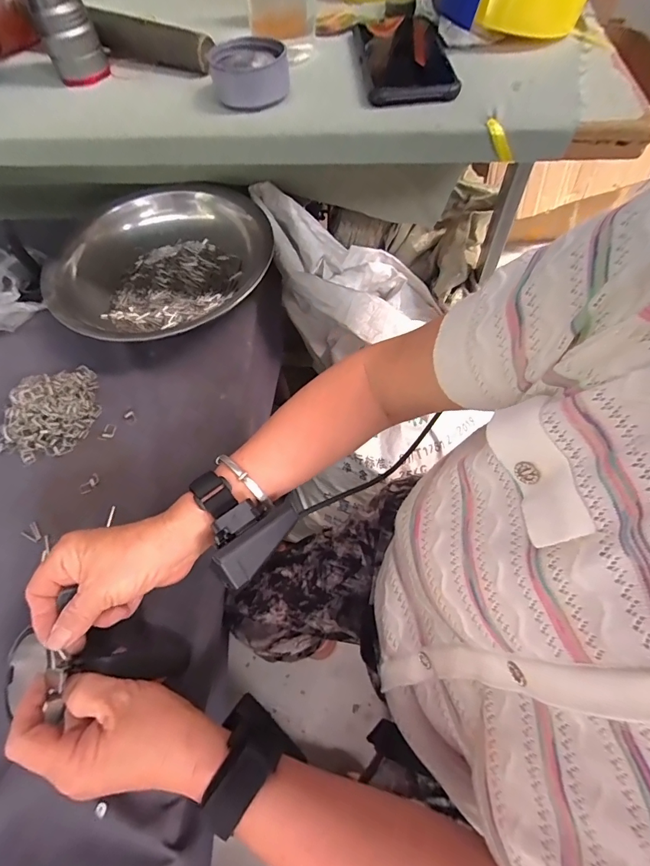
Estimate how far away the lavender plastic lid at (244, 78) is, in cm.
36.2
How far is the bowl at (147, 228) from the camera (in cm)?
50.1
